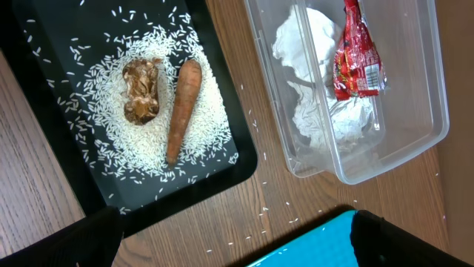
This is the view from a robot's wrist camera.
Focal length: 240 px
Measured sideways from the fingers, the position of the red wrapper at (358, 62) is 16.7 cm to the right.
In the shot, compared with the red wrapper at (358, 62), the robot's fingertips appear lower.
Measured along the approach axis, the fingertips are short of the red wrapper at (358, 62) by 27.1 cm.
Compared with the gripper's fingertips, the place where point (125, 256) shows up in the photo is lower.
